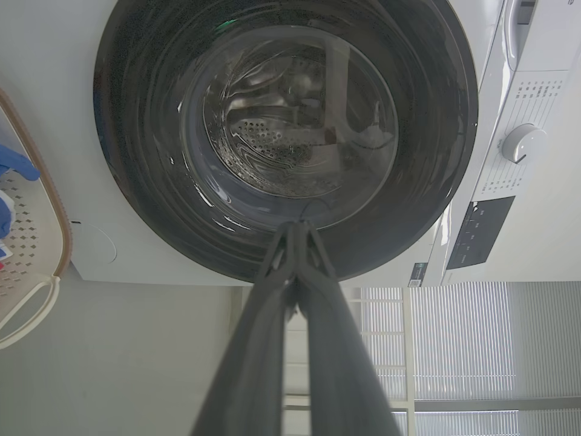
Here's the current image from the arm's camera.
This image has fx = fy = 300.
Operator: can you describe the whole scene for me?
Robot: the view is turned sideways, with a white front-loading washing machine filling most of it and a gray gripper reaching toward its round door. a light-colored basket with some blue things in it sits at the left edge. there's a plain gray floor or wall below, plus a white rack and some blinds toward the lower right.
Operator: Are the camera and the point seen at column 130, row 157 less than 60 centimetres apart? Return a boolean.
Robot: true
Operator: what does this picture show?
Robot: a gripper in front of the round, dark-rimmed door of a white washing machine, with part of a laundry basket off to the side.
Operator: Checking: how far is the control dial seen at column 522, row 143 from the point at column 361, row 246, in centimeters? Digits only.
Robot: 28.1
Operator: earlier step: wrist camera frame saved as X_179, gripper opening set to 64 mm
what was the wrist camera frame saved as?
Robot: X_179
